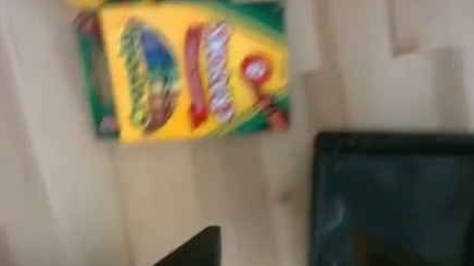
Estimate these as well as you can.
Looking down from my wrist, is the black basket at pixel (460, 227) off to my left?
no
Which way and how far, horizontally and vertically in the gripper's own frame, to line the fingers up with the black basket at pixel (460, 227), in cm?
right: 12.2 cm; down: 5.2 cm
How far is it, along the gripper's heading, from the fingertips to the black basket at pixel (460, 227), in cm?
11.5 cm
